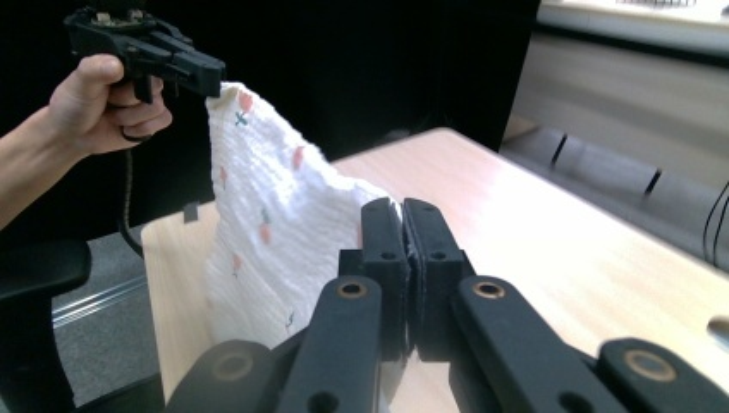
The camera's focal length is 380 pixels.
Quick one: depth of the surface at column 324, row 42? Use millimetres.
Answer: roughly 1274 millimetres
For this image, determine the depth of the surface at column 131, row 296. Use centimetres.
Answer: roughly 134.0 centimetres
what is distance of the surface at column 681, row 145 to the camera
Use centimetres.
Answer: roughly 128.8 centimetres
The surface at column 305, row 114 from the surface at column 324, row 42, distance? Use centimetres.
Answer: roughly 25.7 centimetres
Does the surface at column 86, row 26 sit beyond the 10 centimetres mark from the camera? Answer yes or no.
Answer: yes
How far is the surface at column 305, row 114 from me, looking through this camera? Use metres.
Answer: roughly 1.371 metres
